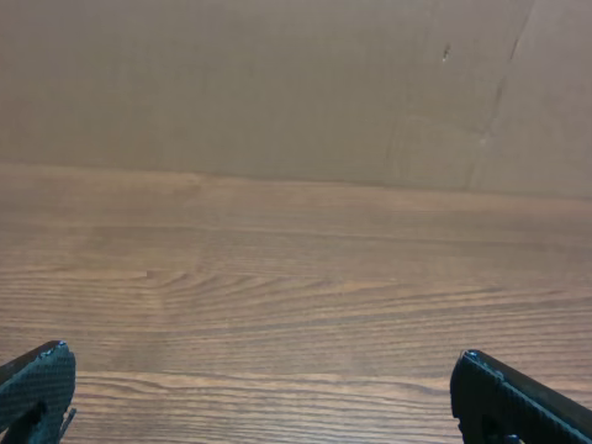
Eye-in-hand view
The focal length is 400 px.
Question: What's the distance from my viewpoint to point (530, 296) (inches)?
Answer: The camera is 17.3 in from point (530, 296).

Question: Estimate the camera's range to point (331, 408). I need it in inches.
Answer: I'd estimate 11.1 in.

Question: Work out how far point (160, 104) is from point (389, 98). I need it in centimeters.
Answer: Roughly 32.9 cm.

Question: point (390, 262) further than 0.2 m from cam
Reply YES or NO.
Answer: YES

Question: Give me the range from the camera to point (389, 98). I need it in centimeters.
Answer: Around 59.4 cm.

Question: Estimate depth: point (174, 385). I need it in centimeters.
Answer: Depth: 28.0 cm.

